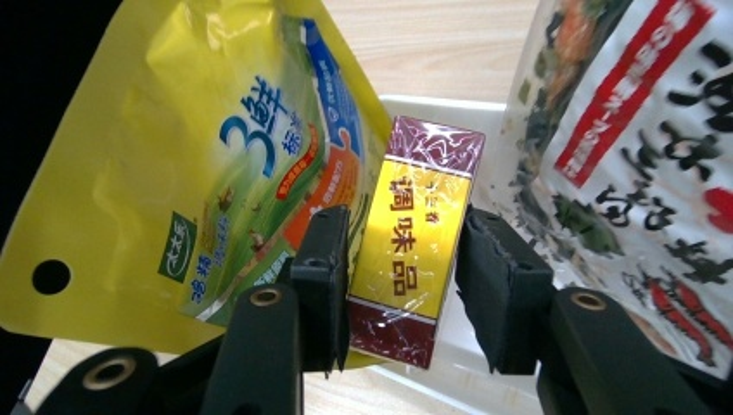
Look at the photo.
- Tell me which of the point at [334, 237] and the point at [590, 85] is more distant from the lens. Tell me briefly.
- Looks like the point at [590, 85].
- What's the depth to the yellow pouch @ [216, 165]? Tell me briefly.
- Roughly 11.7 centimetres from the viewpoint.
- Tell me whether the point at [560, 213] is closer to the camera than the point at [37, 261]. True or false?
- false
